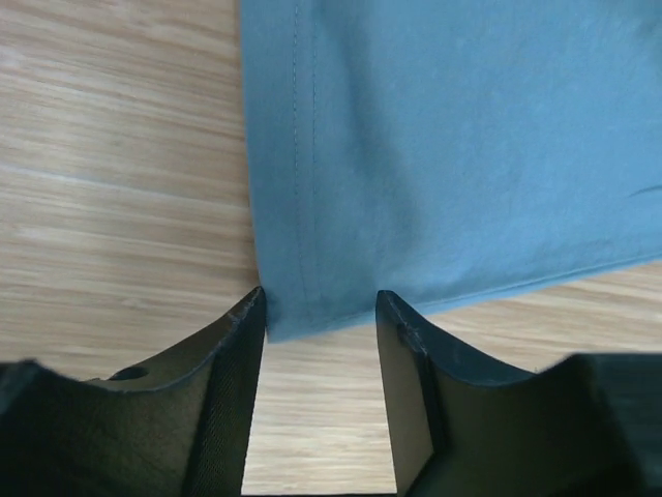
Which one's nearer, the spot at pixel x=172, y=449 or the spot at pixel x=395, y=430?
The spot at pixel x=172, y=449.
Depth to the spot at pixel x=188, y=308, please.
5.8 in.
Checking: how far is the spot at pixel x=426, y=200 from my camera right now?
5.9 in.
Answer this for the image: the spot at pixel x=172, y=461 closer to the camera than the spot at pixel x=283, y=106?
Yes.
